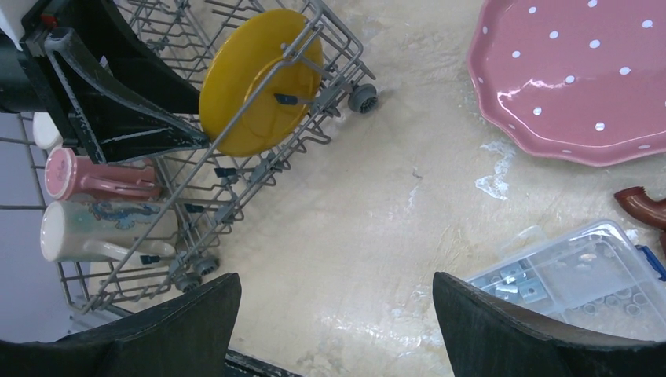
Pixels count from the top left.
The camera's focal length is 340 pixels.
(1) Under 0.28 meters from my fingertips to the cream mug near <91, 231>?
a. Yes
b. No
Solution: b.
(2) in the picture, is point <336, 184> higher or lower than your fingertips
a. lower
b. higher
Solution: b.
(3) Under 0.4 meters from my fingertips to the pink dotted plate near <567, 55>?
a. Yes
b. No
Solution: a.
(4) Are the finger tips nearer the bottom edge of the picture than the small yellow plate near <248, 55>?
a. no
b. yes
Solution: b.
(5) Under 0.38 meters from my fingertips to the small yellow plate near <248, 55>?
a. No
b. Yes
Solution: b.
